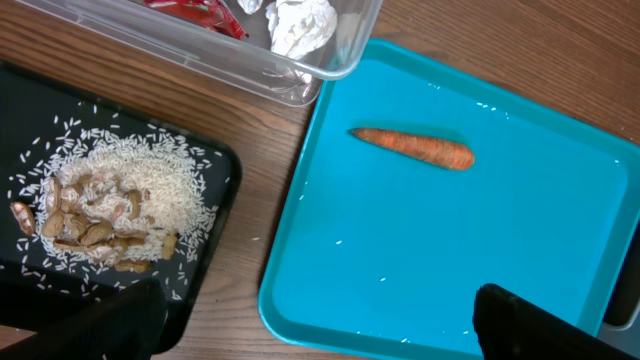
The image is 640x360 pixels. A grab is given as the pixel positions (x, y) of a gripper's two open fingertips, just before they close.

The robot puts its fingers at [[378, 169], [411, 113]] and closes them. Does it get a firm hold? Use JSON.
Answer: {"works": true}

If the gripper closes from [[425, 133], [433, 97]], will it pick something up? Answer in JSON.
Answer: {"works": false, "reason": "finger_hits_object"}

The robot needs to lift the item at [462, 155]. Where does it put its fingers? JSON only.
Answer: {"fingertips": [[405, 167], [415, 123]]}

